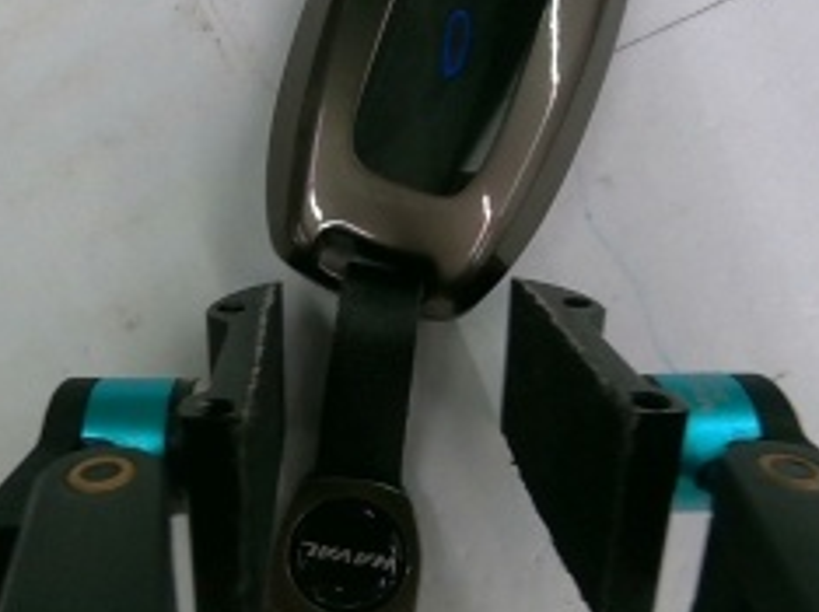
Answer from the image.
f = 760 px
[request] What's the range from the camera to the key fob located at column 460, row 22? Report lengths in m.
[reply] 0.101 m
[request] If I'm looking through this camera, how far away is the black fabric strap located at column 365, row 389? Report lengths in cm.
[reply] 9.5 cm
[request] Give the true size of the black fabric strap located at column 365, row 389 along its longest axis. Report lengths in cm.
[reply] 2.7 cm
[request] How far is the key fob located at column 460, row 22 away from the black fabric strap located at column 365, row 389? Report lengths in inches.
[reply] 2.0 in
